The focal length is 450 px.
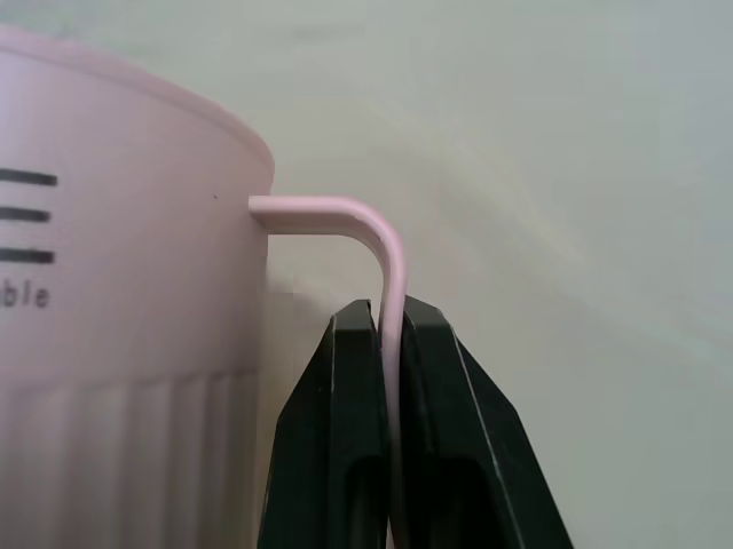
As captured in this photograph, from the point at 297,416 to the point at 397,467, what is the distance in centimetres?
1.8

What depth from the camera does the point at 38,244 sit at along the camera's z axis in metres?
0.06

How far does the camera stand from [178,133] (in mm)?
72

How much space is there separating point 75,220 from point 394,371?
0.172ft

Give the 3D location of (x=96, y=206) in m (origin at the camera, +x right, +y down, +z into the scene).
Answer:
(-0.038, -0.010, 0.065)

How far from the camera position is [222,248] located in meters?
0.08

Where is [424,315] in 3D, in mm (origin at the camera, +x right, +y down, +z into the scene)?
(11, 7, 76)

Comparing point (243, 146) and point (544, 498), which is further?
point (243, 146)

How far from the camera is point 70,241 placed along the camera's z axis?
0.208 feet

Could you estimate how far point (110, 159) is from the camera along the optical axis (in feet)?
0.22

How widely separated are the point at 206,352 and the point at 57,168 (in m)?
0.03

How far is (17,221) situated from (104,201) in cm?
1.1

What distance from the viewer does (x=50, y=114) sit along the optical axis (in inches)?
2.48

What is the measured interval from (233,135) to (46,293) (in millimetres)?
39

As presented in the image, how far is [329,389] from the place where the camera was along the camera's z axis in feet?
0.21

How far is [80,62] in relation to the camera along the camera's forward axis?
0.213ft

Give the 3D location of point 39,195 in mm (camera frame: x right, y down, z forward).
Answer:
(-45, -11, 62)

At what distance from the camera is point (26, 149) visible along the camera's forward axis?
61 mm
